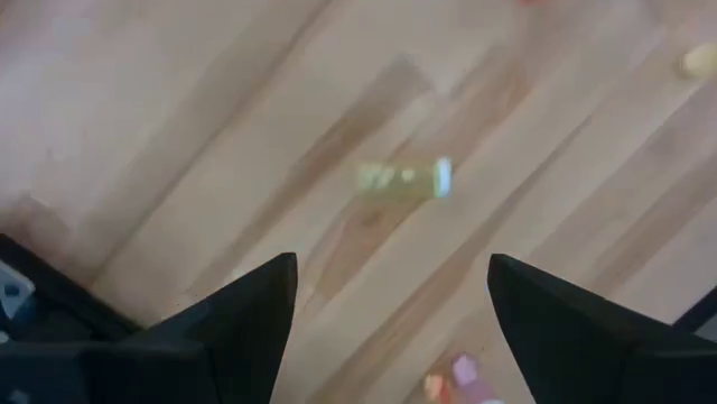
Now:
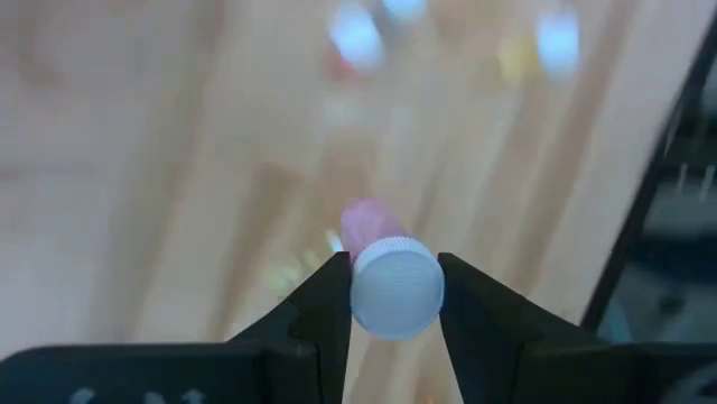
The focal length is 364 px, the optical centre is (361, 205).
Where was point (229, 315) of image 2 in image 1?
[297, 197]
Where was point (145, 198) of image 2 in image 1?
[275, 36]
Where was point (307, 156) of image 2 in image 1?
[451, 70]
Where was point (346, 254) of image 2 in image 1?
on the gripper
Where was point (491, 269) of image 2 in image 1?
[567, 271]
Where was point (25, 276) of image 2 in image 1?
[124, 62]
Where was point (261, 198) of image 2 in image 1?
[387, 91]
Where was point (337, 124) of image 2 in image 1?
[496, 51]
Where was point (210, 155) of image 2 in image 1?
[358, 23]
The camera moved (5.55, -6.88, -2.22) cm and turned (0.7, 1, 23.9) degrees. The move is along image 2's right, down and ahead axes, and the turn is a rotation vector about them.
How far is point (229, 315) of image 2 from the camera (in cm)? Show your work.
In image 1: (297, 197)
Lens distortion: small
Corrected for the turn = (297, 197) rotated by (-0.7, -1, -23.9) degrees = (294, 229)
Disparity in y = 229 - 315 = -86 px
Pixels from centre = 229 - 205 = 24 px
Depth = (focal length · move down - pixels from centre · move ahead) / disparity = (364 · (-6.88) - 24 · (-2.22)) / (-86) = (-2504.32 - (-53.28)) / (-86) = -2451.04 / (-86) = 28.5 cm
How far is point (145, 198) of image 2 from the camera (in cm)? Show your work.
In image 1: (275, 36)
Lens distortion: small
Corrected for the turn = (275, 36) rotated by (-0.7, -1, -23.9) degrees = (209, 91)
Disparity in y = 91 - 198 = -107 px
Pixels from centre = 91 - 205 = -114 px
Depth = (focal length · move down - pixels from centre · move ahead) / disparity = (364 · (-6.88) - (-114) · (-2.22)) / (-107) = (-2504.32 - 253.08) / (-107) = -2757.4 / (-107) = 25.8 cm
